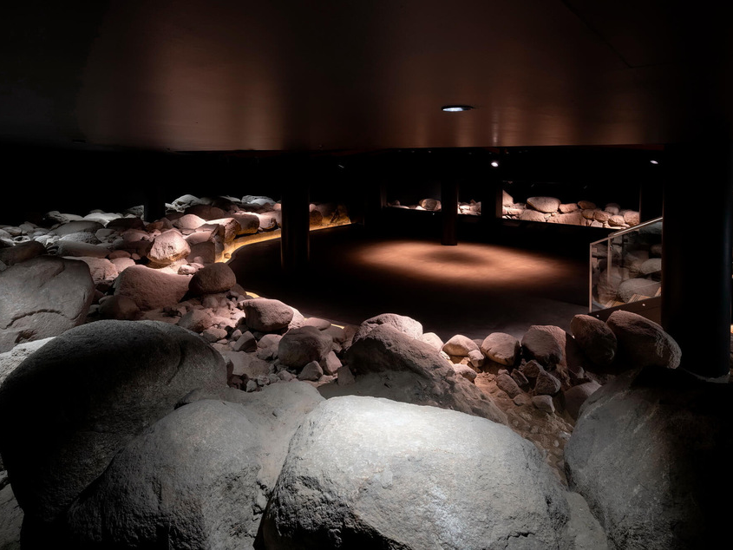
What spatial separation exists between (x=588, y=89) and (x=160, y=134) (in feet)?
14.2

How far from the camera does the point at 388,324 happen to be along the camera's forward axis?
207 inches

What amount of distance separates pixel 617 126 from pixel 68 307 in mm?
4996

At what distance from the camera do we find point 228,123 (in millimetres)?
4011

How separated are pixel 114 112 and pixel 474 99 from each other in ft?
7.92

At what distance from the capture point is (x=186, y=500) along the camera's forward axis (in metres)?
1.97

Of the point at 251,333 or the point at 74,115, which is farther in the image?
the point at 251,333

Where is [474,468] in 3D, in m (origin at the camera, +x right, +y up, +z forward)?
(0.40, -0.72, 1.87)

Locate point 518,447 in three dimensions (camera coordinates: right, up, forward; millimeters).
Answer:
(616, -700, 2052)

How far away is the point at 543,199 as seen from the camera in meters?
16.0

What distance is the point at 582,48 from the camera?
1.61 metres

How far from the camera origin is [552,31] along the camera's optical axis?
145 centimetres

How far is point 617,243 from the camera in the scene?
6.93 m

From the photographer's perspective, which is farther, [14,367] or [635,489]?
[14,367]

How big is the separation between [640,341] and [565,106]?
3.46 metres

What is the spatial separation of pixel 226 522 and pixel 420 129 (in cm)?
331

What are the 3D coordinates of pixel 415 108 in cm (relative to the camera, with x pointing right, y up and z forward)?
(29, 99, 298)

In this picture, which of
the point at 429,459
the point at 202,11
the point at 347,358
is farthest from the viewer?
the point at 347,358

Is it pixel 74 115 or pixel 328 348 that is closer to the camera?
pixel 74 115

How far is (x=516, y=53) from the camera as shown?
1680 millimetres

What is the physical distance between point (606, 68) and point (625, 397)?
59.3 inches

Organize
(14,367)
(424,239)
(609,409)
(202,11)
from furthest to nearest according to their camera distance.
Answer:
(424,239), (14,367), (609,409), (202,11)

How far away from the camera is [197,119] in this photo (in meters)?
3.71
